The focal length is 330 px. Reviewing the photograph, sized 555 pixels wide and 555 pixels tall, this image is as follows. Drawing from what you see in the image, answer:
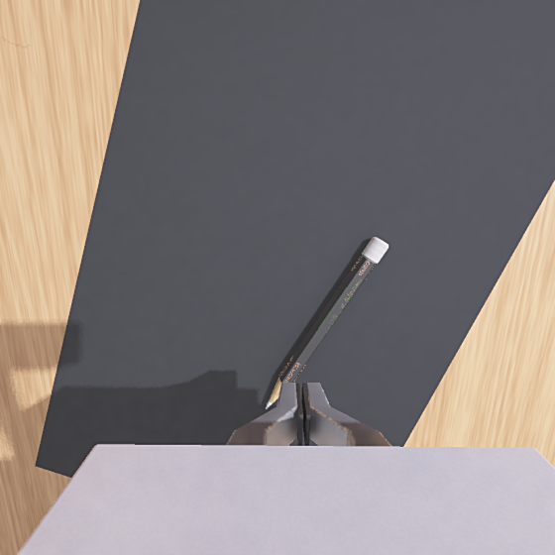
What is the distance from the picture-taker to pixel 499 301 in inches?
7.42

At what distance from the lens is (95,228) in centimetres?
18.3

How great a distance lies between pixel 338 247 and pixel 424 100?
0.082 m

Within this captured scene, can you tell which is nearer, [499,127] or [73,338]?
[499,127]

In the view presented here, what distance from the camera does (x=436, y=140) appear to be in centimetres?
16.6

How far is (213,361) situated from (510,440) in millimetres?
195

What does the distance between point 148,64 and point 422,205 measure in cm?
15.5

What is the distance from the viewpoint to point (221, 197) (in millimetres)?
177

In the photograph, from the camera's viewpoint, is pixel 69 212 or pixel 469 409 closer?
pixel 69 212

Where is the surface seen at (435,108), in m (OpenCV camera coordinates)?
(0.078, -0.083, 0.163)

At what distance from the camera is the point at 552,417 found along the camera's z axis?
20.6cm

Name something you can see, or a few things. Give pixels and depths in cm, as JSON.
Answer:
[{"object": "pencil", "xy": [331, 313], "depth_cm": 18.1}]

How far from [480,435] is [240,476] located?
20.1 cm

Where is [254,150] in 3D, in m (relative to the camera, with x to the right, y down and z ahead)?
(-0.012, -0.065, 0.170)

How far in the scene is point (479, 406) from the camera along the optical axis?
0.205 metres

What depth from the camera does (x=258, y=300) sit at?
0.190m

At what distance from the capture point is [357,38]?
0.156 m

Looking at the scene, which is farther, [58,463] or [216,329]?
[58,463]
